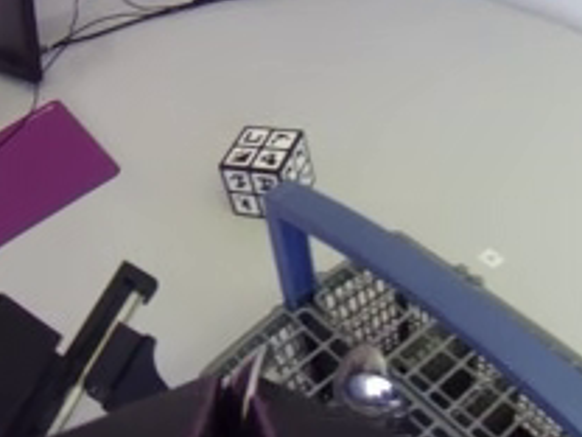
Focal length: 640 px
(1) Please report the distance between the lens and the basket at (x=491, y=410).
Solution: around 28.7 centimetres
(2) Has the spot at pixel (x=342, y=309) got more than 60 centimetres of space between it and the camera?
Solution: no
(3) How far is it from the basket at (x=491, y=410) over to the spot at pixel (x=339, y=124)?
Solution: around 43.2 centimetres
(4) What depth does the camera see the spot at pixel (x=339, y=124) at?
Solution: around 67.1 centimetres
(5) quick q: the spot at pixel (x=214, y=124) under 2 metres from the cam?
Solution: yes
